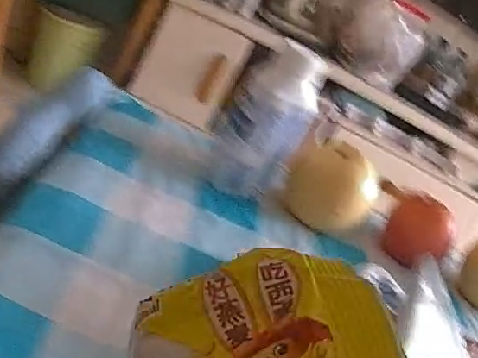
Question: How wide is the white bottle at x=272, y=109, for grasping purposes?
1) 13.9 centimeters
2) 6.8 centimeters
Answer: 2

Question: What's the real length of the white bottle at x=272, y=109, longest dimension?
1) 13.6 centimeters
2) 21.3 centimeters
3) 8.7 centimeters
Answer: 1

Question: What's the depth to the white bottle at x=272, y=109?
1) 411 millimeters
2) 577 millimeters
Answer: 1

